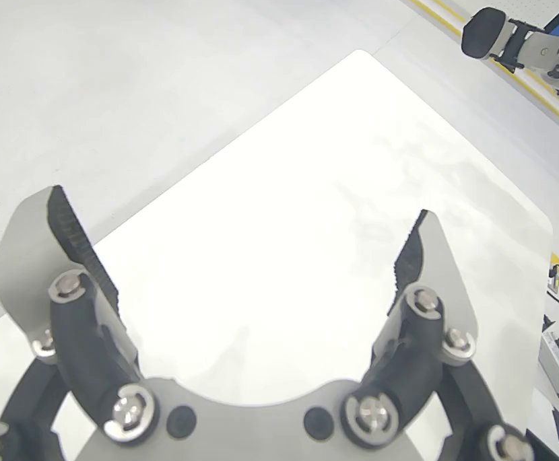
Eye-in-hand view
(1) how far away is the point at <439, 17> from the camera in this shot
A rough figure will do.
Solution: Approximately 2497 millimeters.
(2) Range to the point at <149, 0>? A rough figure will do.
Solution: Roughly 1397 millimeters from the viewpoint.
(3) How far off is the point at <481, 278> from the point at <433, 380>? A rough figure will do.
Solution: Looks like 588 millimeters.
(4) Need to know how much deeper the point at <481, 278> is than the point at <433, 380>. A rough figure will do.
Solution: Looks like 498 millimeters.
(5) How far from the point at <149, 0> is the point at <83, 134>? A rough figure will do.
Solution: 885 millimeters
(6) In this picture, how far from the camera is the point at <155, 204>? A rough figure will do.
Solution: Depth: 383 millimeters.
(7) How far from the camera would you say the point at <83, 134> is? A rough figure will do.
Solution: Estimated at 1018 millimeters.
